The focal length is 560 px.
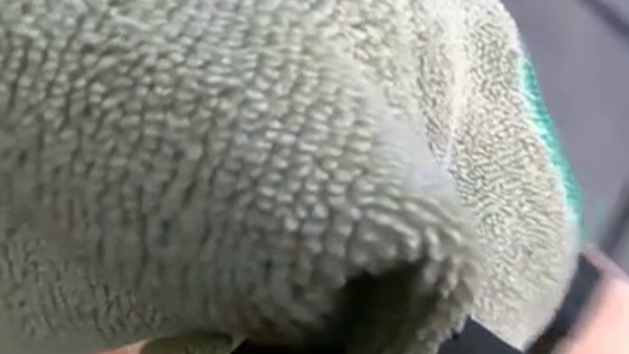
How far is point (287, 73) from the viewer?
0.247 ft

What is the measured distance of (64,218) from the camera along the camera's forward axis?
0.078 m

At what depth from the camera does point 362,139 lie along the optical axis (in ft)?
0.232

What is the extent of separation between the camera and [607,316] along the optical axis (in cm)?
41.4

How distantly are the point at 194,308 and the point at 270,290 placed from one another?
13mm

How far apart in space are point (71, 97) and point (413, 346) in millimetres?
55

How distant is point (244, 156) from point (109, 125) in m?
0.020

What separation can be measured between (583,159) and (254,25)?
5.452 ft

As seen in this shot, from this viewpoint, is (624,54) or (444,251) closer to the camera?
(444,251)

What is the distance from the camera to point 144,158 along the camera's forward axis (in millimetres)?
73

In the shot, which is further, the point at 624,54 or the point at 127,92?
the point at 624,54

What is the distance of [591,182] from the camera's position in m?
1.545

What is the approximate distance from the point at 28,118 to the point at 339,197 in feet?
0.146

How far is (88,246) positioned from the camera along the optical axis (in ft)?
0.257

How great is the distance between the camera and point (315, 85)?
75mm

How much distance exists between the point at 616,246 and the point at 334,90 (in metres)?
1.658

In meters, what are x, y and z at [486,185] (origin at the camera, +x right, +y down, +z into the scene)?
(0.036, 0.002, 0.118)

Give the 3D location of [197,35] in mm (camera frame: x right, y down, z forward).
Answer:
(-16, -20, 78)

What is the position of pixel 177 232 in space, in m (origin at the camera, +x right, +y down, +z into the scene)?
(-0.018, 0.007, 0.072)

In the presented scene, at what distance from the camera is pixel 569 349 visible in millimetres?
396
